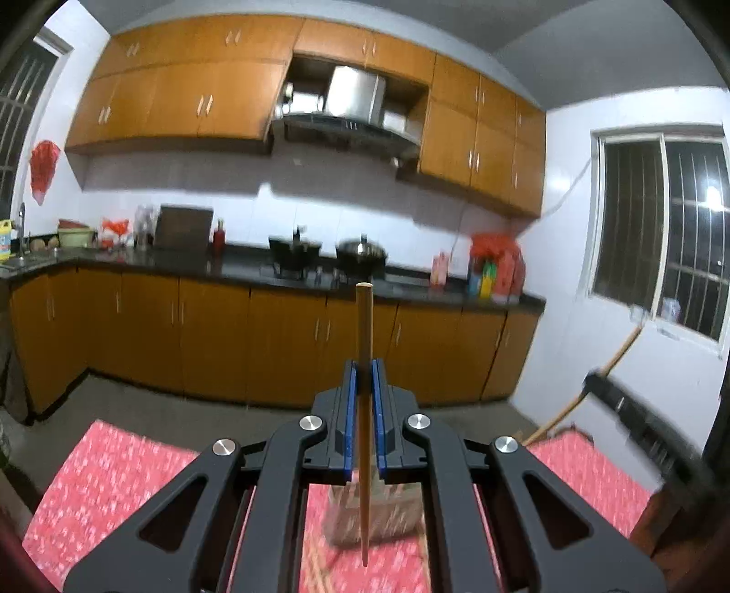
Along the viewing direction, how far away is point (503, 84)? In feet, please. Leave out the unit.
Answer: 5.0
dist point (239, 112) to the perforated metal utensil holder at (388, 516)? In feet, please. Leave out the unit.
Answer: 5.7
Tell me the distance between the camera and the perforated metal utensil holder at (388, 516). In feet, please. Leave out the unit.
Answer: 0.9
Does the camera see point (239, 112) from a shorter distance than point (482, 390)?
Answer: yes
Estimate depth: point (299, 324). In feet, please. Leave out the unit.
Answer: 4.5
